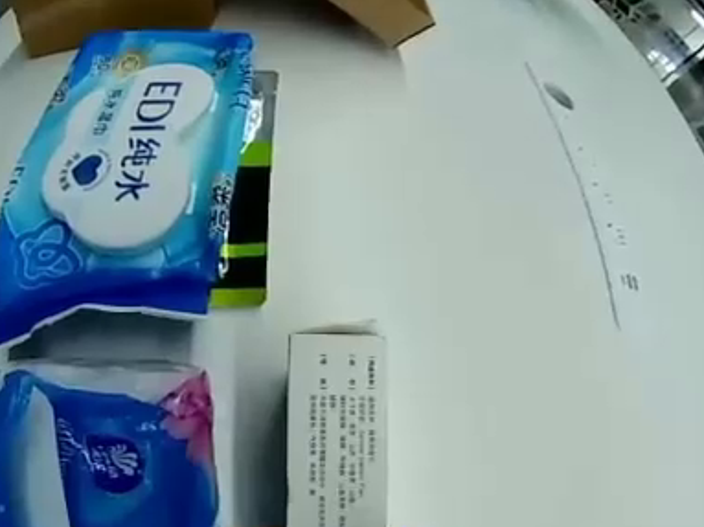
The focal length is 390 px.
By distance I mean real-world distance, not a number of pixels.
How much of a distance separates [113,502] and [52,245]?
0.345 feet

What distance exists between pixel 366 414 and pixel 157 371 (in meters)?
0.07

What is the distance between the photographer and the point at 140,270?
126mm

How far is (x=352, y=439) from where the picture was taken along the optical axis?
0.10 meters

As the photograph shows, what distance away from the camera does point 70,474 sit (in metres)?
0.07

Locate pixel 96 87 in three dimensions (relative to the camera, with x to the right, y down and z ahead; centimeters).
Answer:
(-12.8, -10.2, 15.8)

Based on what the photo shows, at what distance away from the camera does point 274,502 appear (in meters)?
0.14

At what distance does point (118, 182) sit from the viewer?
0.14 meters

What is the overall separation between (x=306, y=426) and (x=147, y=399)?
0.05 metres

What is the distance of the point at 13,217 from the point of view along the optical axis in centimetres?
12.1

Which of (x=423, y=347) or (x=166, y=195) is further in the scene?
(x=423, y=347)

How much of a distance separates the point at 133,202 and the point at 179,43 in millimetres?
110

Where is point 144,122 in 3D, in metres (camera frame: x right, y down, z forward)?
(-0.092, -0.070, 0.154)

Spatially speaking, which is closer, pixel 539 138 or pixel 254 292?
pixel 254 292

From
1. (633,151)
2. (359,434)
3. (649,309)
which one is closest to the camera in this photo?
(359,434)

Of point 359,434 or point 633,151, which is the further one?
point 633,151

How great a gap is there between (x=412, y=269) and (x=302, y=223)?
0.198 ft

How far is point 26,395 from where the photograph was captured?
8.0cm

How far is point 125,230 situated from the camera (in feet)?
0.44

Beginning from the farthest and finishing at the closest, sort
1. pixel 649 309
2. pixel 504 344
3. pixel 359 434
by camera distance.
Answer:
pixel 649 309 → pixel 504 344 → pixel 359 434

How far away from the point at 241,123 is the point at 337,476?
0.483ft

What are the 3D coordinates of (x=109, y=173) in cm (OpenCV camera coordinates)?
(-10.0, -4.4, 13.9)

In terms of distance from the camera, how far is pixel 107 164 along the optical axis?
14.1cm
